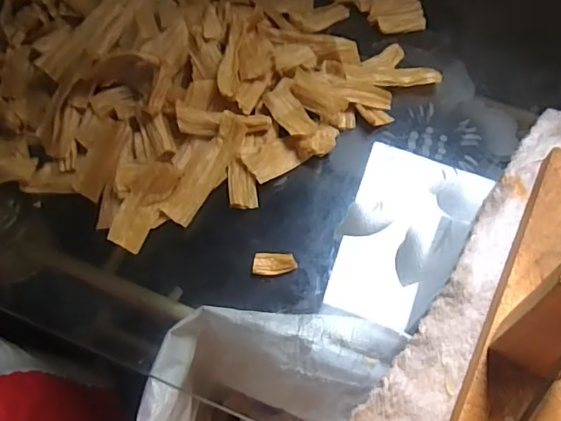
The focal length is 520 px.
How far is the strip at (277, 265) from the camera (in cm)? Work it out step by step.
Endpoints: (251, 265), (297, 265)
Physical size ≈ 3.2 cm
Size in the image = 297 - 251 = 46 px
Distance from the camera = focal length * physical size / size in the image = 520 * 3.2 / 46 = 36.2 cm
